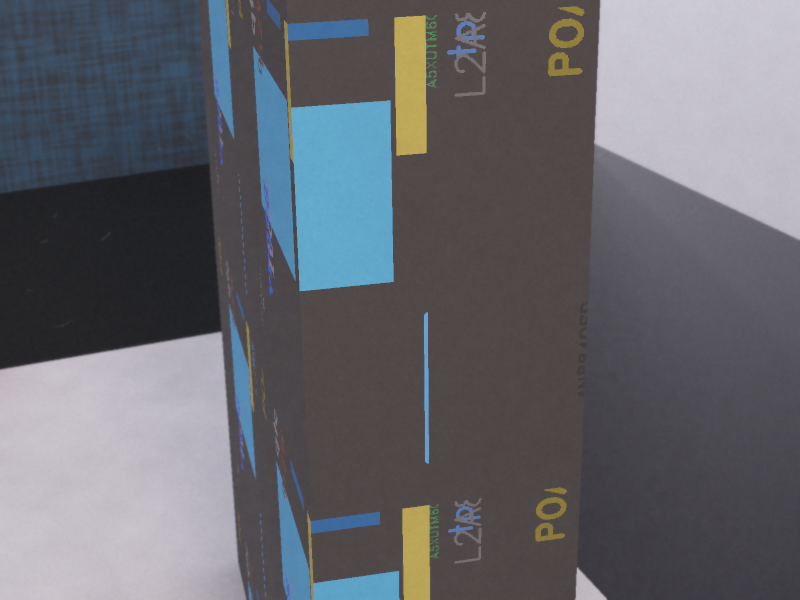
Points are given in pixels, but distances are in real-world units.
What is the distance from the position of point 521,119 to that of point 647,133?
100.71 inches

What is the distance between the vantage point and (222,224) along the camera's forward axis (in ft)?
1.355

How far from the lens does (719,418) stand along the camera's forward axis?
0.595m

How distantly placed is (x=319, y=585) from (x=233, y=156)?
125mm

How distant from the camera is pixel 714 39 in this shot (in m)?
2.628

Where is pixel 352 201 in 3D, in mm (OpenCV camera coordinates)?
(-9, -18, 252)

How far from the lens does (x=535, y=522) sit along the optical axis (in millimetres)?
289

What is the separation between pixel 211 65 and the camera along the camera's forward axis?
39.4cm

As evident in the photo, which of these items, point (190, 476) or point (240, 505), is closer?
point (240, 505)

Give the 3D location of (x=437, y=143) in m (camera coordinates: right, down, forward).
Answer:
(0.007, -0.029, 0.252)

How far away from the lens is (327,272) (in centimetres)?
25.6

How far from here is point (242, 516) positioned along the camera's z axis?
1.486ft

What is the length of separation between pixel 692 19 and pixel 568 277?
247.9cm

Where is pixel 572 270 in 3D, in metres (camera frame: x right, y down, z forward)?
(0.034, -0.006, 0.268)

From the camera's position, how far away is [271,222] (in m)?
0.290

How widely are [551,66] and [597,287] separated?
19.33 inches

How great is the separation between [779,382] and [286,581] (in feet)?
1.168

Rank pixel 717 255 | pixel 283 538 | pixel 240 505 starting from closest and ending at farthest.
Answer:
pixel 283 538
pixel 240 505
pixel 717 255

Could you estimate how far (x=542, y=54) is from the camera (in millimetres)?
250

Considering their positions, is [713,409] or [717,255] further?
[717,255]

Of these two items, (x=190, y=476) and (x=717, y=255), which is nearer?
(x=190, y=476)

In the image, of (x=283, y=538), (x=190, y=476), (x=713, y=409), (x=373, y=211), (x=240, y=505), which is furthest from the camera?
(x=713, y=409)

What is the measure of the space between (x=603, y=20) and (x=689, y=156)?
31.9 cm
